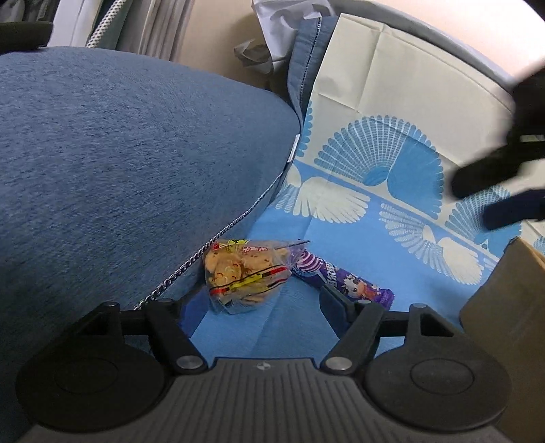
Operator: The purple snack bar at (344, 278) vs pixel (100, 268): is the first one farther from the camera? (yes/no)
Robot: Yes.
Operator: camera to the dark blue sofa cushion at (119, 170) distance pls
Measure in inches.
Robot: 3.1in.
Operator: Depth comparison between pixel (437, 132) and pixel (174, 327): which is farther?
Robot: Pixel (437, 132).
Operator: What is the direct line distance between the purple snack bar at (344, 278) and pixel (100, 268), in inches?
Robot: 8.2in.
